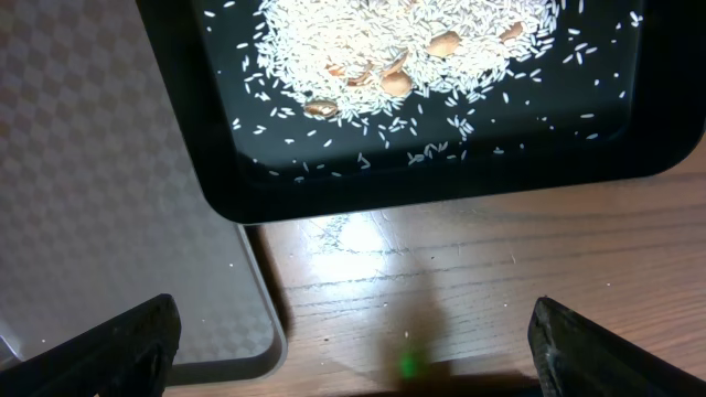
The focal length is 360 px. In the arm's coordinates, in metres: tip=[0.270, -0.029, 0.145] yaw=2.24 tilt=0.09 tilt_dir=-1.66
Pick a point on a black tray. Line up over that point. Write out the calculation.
Black tray: at (645, 125)
Spot straight below the gripper: (366, 166)
Offset right in the image ≈ 0.161 m
Offset up in the image ≈ 0.033 m
Image right, in the arm's axes = (cos(yaw), sin(yaw)) = (cos(2.24), sin(2.24)) = (-0.620, 0.784)
Image up, in the arm's axes = (-sin(yaw), cos(yaw)) = (-0.784, -0.620)
Move = offset right * image right + offset up * image up = 0.161 * (-0.620, 0.784) + 0.033 * (-0.784, -0.620) = (-0.126, 0.106) m
Target = tip + move = (0.270, -0.029) + (-0.126, 0.106) = (0.144, 0.077) m
Length of the move = sqrt((-0.126)^2 + 0.106^2) = 0.165 m
Lined up before the move (within 0.02 m)? 0.165 >= 0.02, so no
